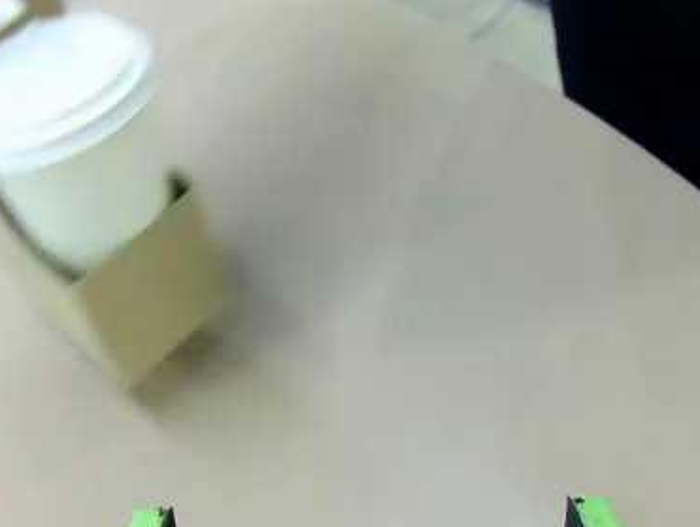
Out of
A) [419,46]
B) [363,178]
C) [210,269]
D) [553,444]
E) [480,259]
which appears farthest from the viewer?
[419,46]

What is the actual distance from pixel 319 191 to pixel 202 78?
22.2cm

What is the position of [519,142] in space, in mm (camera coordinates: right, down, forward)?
(121, -88, 480)

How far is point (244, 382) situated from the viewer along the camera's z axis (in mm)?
398

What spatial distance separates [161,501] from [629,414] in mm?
259

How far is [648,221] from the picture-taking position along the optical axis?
41.1 cm

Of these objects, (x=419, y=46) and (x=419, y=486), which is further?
(x=419, y=46)

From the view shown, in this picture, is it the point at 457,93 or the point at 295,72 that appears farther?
the point at 295,72

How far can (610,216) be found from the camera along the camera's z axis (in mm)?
419

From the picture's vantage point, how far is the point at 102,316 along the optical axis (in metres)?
0.328

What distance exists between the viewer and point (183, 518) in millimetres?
349

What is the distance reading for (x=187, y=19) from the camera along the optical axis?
0.723 meters

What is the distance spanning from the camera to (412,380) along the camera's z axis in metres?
0.375

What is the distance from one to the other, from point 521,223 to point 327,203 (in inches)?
5.32

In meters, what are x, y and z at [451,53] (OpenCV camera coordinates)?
(0.086, -0.179, 0.566)

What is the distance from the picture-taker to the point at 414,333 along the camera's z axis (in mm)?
395

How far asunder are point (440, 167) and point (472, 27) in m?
1.921

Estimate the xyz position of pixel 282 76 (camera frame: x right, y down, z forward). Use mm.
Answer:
(-60, -167, 599)

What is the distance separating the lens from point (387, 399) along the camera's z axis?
1.217 feet

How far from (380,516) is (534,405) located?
0.328 ft

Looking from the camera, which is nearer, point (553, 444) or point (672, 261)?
point (553, 444)

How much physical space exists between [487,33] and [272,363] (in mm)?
2027

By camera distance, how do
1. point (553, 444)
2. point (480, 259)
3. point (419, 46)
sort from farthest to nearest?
point (419, 46) → point (480, 259) → point (553, 444)
